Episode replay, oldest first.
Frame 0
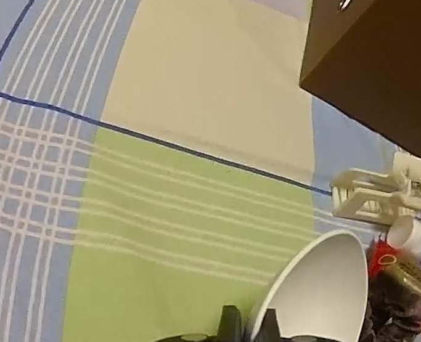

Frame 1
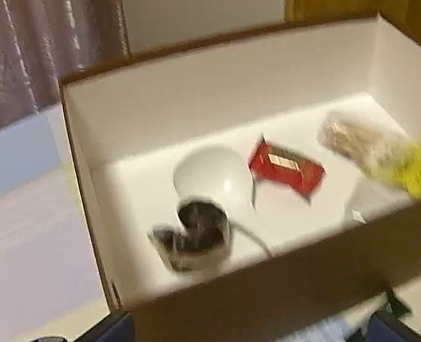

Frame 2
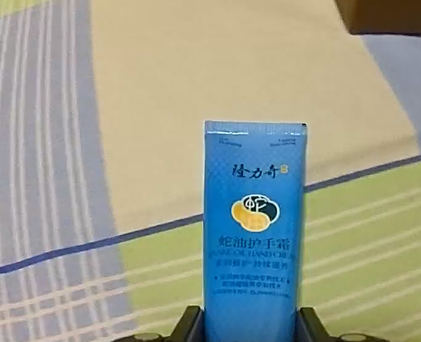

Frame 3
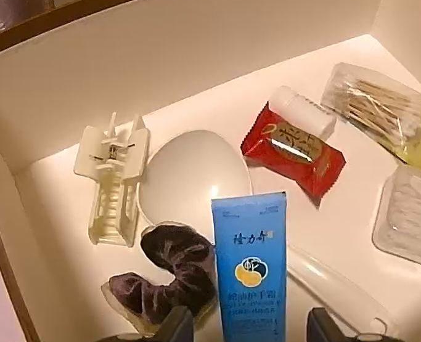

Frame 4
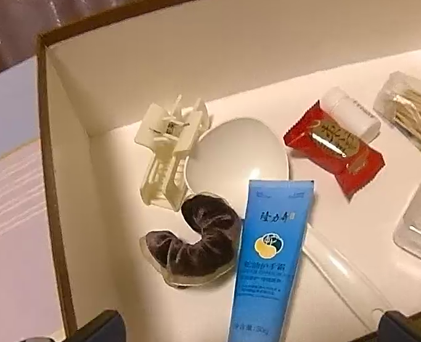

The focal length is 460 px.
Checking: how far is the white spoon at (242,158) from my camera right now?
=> 32.3 centimeters
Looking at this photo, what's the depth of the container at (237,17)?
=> 32.2 centimeters
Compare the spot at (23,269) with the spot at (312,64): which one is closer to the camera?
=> the spot at (23,269)
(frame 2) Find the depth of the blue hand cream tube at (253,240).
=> 12.4 centimeters
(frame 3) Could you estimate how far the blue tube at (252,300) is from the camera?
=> 24.0 centimeters
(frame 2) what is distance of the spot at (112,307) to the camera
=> 17.2 centimeters
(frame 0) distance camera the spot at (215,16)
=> 35.3 centimeters
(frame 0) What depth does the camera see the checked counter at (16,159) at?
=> 23.0 centimeters
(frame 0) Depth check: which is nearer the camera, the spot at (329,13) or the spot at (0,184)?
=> the spot at (0,184)
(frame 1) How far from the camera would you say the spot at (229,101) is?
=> 47.0 centimeters
